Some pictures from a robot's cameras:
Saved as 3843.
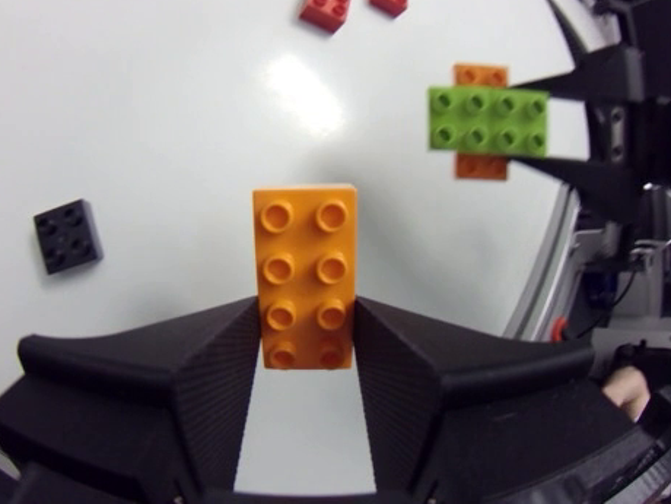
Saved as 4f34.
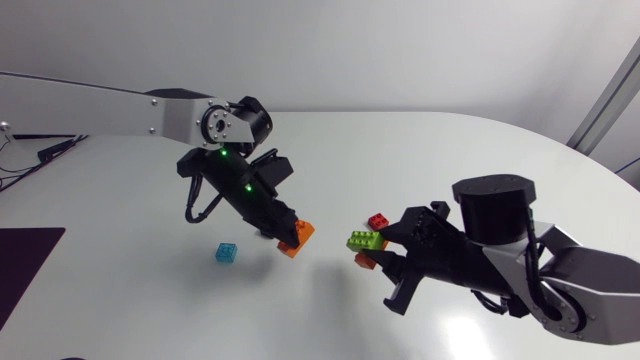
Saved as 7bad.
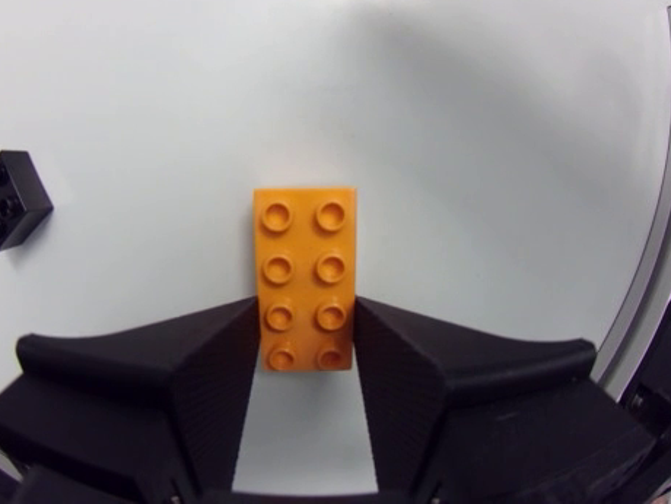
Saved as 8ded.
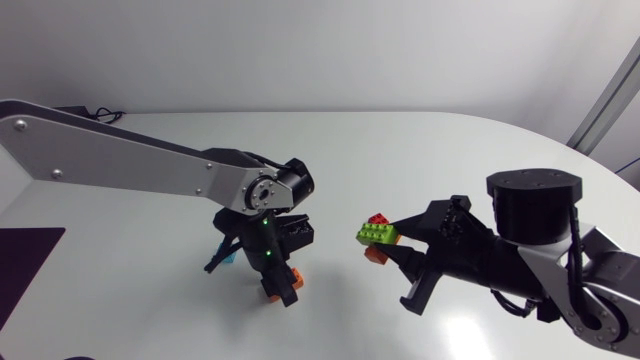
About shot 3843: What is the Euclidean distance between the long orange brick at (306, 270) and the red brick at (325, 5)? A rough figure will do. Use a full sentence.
From the long orange brick at (306, 270) to the red brick at (325, 5) it is 20 cm.

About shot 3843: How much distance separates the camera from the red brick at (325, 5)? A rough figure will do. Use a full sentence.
The photo places the red brick at (325, 5) at a depth of 21 cm.

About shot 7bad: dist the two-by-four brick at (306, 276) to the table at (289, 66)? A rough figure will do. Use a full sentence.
From the two-by-four brick at (306, 276) to the table at (289, 66) it is 7 cm.

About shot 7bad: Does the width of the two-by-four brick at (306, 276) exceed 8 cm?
no

